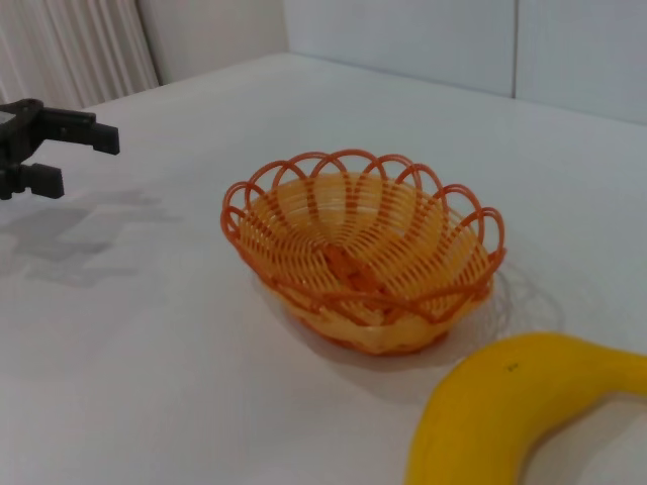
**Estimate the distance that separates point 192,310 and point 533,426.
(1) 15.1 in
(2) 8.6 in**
(2)

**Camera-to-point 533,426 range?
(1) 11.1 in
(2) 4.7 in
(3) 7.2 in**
(1)

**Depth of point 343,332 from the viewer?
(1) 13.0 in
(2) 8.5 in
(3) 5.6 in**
(1)

